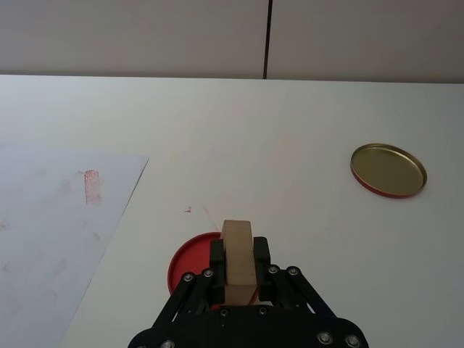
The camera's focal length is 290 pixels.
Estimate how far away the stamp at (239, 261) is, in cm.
16.6
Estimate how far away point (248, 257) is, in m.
0.16
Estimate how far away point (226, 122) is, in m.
0.32
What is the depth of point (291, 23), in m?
0.33
